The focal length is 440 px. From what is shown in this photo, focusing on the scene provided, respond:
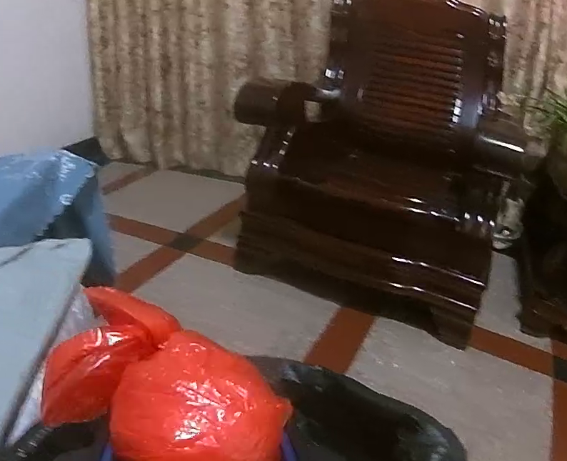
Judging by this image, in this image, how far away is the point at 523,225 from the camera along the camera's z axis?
168.9cm

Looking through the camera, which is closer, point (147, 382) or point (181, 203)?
point (147, 382)

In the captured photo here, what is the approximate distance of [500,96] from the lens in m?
1.449

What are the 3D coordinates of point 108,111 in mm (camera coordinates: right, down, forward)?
(-1045, -771, 2521)

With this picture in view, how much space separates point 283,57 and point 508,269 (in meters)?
1.378

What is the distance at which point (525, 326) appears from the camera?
4.216 feet

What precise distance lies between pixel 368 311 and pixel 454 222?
0.398 metres

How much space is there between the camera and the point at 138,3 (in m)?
2.153

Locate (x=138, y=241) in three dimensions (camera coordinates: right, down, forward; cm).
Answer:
(-56.5, 3.5, 166.3)

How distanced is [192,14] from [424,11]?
3.882 ft

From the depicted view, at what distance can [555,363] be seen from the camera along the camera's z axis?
114.9cm

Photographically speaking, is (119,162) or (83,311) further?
(119,162)

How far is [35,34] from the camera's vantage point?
78.93 inches

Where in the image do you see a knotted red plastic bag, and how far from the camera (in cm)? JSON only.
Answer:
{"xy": [198, 422], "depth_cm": 9.1}

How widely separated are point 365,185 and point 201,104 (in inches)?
51.17

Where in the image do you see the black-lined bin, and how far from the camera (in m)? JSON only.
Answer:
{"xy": [426, 444], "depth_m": 0.270}

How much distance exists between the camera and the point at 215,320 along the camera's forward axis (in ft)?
4.097

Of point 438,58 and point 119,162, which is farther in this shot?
point 119,162

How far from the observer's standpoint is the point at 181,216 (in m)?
1.893
